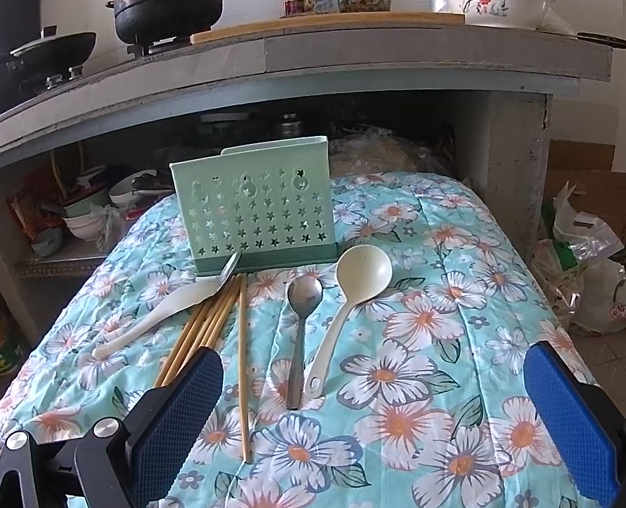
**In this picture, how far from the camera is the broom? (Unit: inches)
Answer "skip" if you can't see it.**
skip

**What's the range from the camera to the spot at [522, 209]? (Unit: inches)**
25.9 inches.

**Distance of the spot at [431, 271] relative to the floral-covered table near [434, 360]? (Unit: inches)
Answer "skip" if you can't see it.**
4.9 inches.

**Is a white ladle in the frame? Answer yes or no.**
Yes.

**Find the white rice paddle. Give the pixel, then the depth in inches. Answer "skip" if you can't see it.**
[151, 319], 14.9 inches

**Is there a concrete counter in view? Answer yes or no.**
Yes.

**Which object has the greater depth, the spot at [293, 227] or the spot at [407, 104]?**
The spot at [407, 104].

